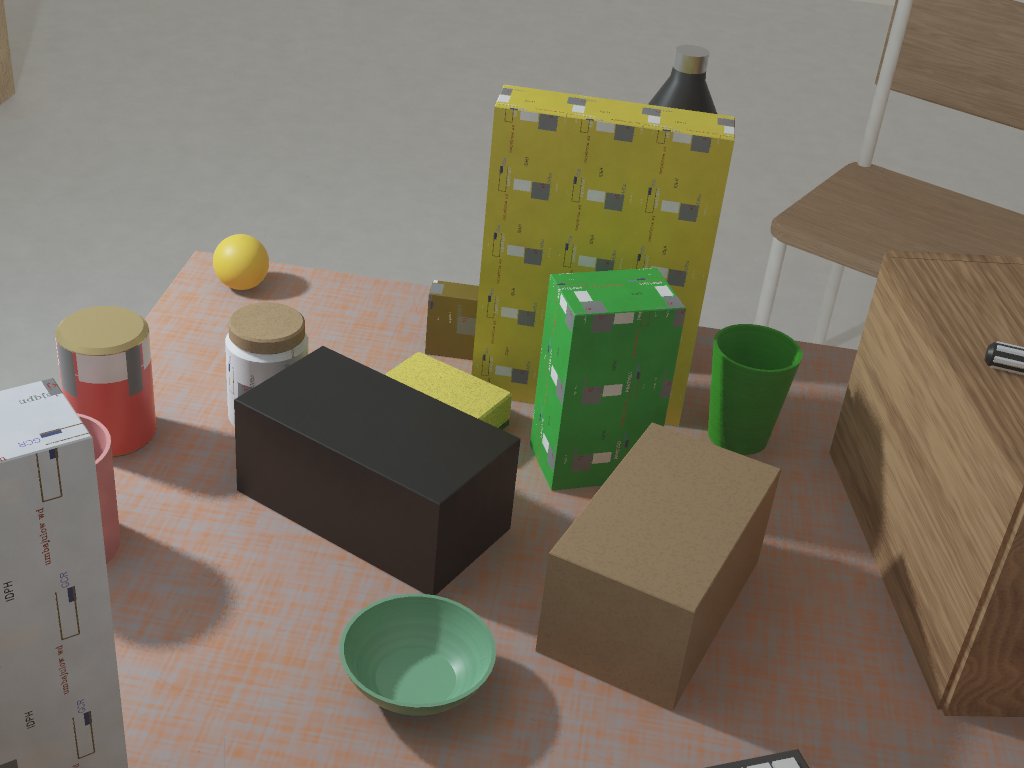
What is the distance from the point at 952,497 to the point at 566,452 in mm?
317

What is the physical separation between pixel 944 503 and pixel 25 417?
642 millimetres

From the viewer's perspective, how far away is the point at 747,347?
1.217m

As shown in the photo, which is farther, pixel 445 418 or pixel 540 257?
pixel 540 257

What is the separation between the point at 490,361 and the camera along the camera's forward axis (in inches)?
48.32

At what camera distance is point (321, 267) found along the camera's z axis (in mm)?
3119

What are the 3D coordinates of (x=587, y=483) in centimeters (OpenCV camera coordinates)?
(6.5, 8.6, 114.6)

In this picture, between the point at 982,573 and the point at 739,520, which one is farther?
the point at 739,520

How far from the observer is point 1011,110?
2.526 meters

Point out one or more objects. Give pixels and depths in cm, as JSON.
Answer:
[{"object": "box", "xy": [376, 467], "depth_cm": 99.4}]

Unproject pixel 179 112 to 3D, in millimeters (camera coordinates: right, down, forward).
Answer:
(-946, -773, 3782)

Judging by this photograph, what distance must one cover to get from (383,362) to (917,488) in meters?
0.518

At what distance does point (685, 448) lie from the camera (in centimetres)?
104.3

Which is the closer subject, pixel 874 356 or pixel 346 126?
pixel 874 356

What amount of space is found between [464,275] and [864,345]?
2057 millimetres

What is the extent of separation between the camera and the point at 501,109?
1.092 metres

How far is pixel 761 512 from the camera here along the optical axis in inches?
39.88

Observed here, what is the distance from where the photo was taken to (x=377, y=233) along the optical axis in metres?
3.283
